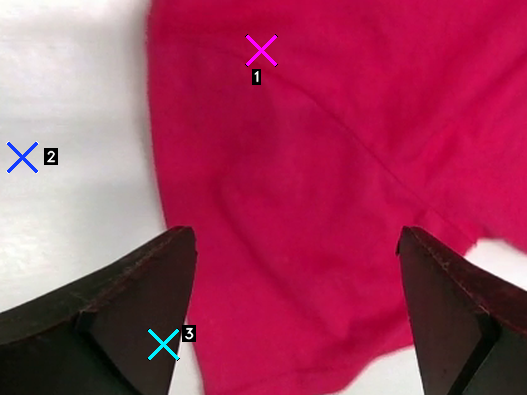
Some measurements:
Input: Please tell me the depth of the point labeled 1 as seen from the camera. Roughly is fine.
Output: roughly 227 mm
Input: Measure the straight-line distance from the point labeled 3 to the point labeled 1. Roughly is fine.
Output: roughly 149 mm
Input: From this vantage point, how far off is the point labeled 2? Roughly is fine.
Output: roughly 220 mm
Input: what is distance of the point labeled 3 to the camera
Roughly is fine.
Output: roughly 123 mm
